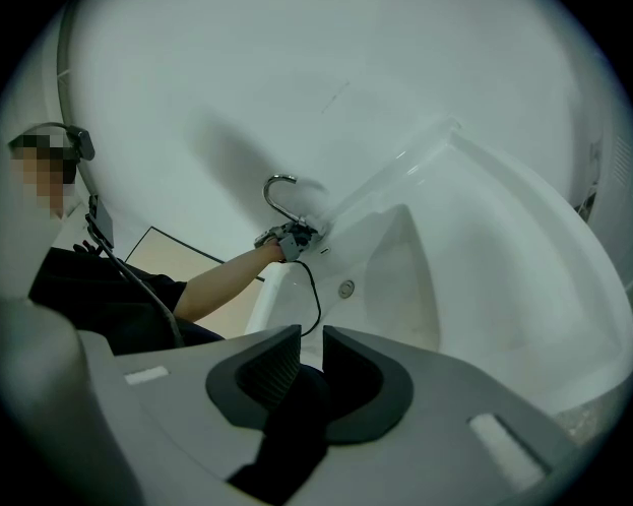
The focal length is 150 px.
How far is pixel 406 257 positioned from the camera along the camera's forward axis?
36.7cm

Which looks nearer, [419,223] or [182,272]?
[419,223]

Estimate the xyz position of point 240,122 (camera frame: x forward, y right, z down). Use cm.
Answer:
(32.8, -21.6, -36.8)

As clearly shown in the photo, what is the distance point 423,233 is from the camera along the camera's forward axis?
24.5 centimetres

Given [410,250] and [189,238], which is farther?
[189,238]

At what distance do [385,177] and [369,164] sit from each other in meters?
0.058

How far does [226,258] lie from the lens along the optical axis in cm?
100.1

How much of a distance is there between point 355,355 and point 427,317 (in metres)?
0.291

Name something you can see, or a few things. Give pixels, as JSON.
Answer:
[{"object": "cable", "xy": [317, 300]}, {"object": "faucet", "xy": [268, 192]}]

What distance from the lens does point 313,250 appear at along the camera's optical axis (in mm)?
558

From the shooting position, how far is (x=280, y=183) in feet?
1.574

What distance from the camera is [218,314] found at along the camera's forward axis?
0.905 meters

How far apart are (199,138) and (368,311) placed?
768 millimetres

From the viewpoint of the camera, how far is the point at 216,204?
0.600 meters

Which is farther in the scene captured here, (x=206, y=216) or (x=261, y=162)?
(x=206, y=216)

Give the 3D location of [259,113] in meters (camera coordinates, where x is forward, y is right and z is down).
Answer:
(0.307, -0.151, -0.368)

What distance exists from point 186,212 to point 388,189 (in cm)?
95.5

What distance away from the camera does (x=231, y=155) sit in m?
0.415
